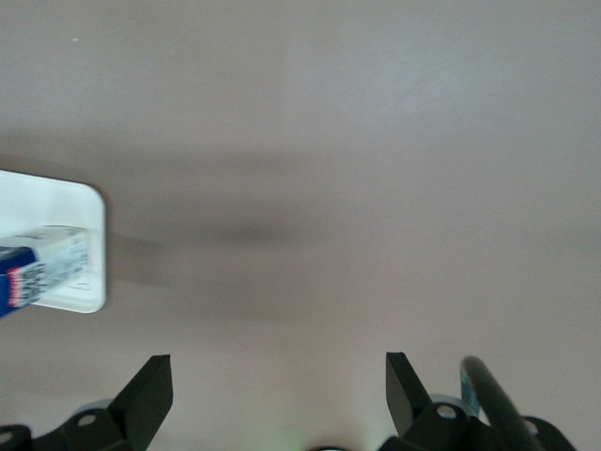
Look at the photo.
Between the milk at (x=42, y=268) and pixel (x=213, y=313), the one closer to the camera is the milk at (x=42, y=268).
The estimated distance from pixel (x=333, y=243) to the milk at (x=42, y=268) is 0.39 m.
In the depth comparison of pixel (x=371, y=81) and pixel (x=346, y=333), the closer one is pixel (x=371, y=81).
